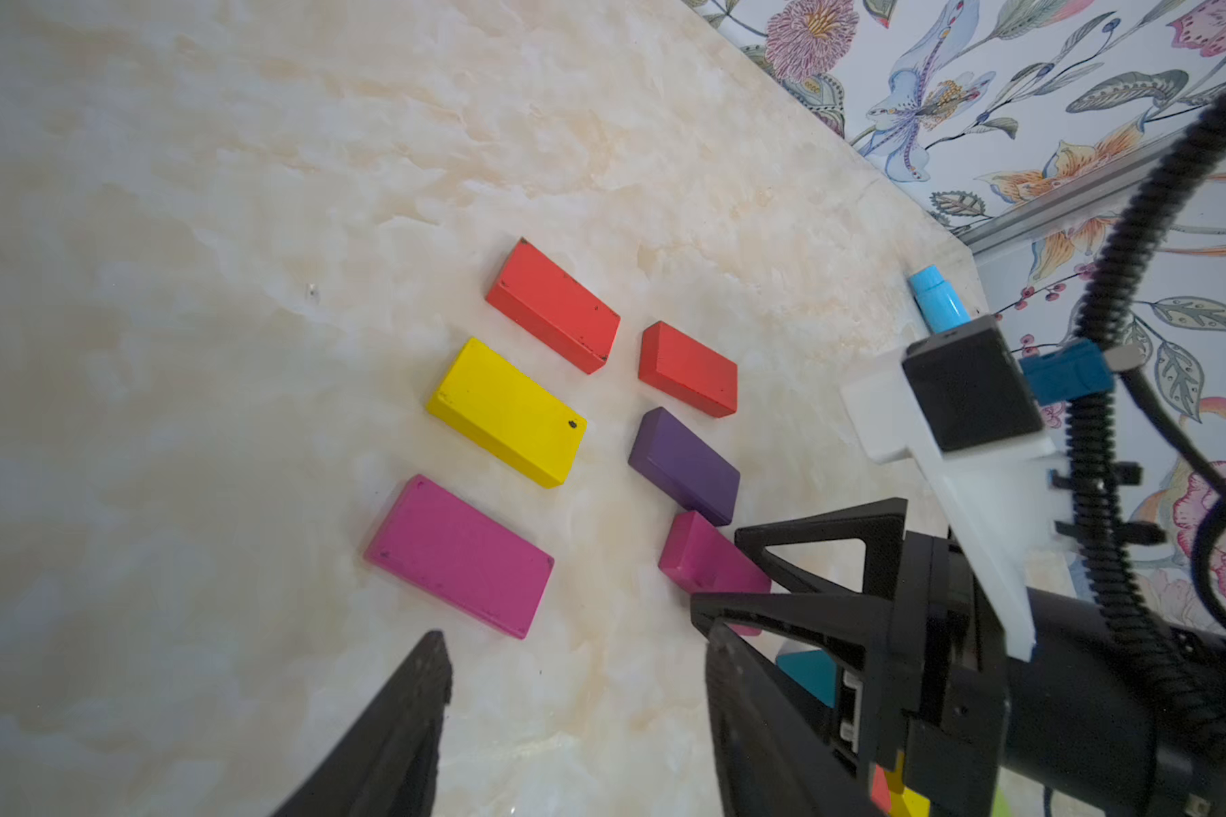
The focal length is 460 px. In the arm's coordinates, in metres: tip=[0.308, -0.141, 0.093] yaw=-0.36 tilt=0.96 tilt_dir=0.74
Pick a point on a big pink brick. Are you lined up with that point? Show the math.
Big pink brick: at (460, 555)
Where the gripper would land if lowered straight down: (451, 625)
Offset right in the image ≈ -0.004 m
Offset up in the image ≈ 0.022 m
Image right, in the arm's axes = (cos(yaw), sin(yaw)) = (cos(-0.36), sin(-0.36)) = (0.936, -0.352)
Image up, in the arm's axes = (-sin(yaw), cos(yaw)) = (0.352, 0.936)
Move = offset right × image right + offset up × image up = -0.004 × (0.936, -0.352) + 0.022 × (0.352, 0.936) = (0.004, 0.022) m
New position = tip + move = (0.308, -0.141) + (0.004, 0.022) = (0.312, -0.119) m
Distance to move = √(0.004² + 0.022²) = 0.022 m
Lined up (within 0.02 m)? 0.022 ≥ 0.02, so no
